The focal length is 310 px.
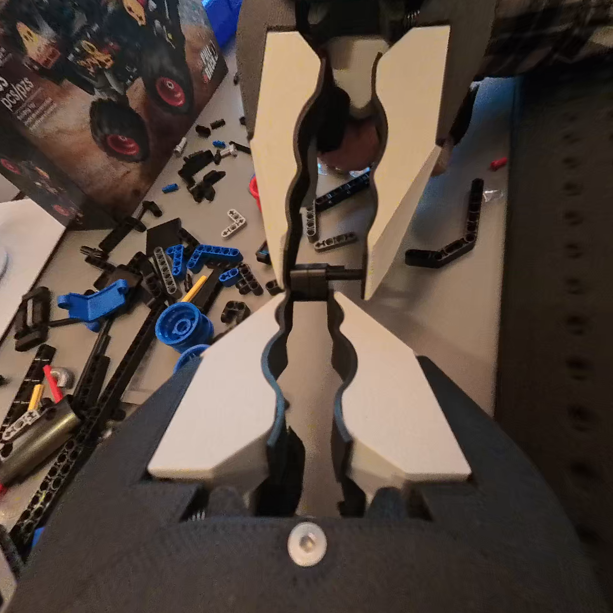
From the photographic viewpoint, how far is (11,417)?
21.1 centimetres

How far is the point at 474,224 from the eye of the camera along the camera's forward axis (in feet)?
0.65

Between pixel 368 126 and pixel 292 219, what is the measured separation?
2.99 inches

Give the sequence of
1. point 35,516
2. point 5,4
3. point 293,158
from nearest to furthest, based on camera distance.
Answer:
point 293,158, point 35,516, point 5,4

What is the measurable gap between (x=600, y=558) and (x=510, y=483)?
0.09 m

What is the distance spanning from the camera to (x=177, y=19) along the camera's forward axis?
0.34m

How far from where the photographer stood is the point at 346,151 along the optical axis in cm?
18.1

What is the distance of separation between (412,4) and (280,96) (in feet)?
0.19

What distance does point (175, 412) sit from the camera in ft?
0.25

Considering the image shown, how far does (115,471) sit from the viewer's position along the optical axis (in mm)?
62

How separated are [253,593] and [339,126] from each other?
17.8 cm

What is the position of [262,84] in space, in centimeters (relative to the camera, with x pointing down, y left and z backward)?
(-9.1, 1.8, -13.7)

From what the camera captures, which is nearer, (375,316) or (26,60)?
(375,316)

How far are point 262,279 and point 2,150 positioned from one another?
21.8cm

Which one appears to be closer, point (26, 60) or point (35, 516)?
point (35, 516)

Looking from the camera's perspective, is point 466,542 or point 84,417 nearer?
point 466,542

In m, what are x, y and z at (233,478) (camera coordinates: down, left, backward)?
(0.036, 0.015, -0.064)

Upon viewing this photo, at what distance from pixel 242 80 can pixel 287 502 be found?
7.53 inches

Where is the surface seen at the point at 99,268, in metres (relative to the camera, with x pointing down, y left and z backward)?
(-0.031, 0.174, -0.270)

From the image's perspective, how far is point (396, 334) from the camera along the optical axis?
7.14 inches

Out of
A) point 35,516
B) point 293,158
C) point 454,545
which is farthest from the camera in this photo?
point 35,516

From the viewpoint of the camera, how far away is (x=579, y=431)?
120 mm

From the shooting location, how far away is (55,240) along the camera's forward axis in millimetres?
313
